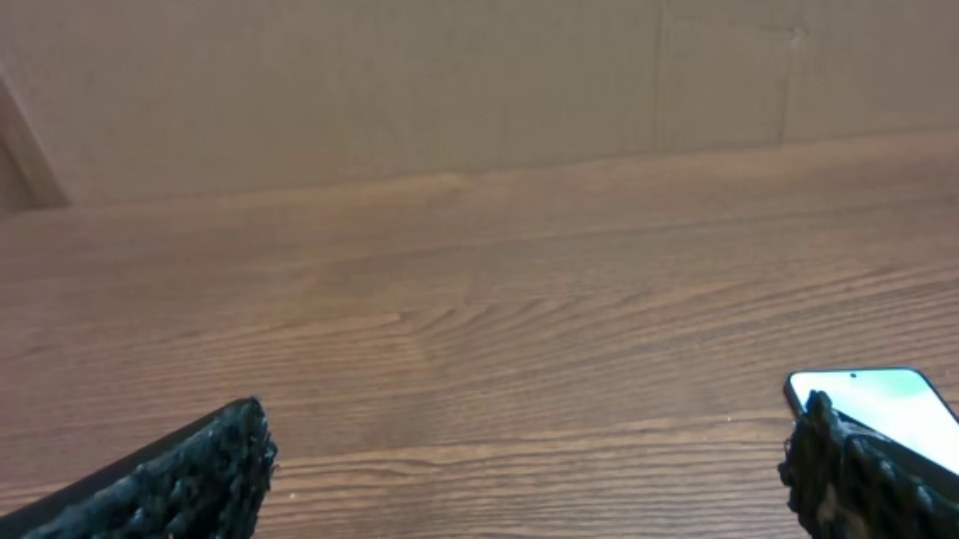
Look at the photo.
Tell me the sideways offset of the phone at pixel (x=889, y=398) relative to the end effector. Say it as you would aloud.

right nineteen centimetres

10 centimetres forward along the gripper axis — would that still leave it short of the phone at pixel (x=889, y=398)?

yes

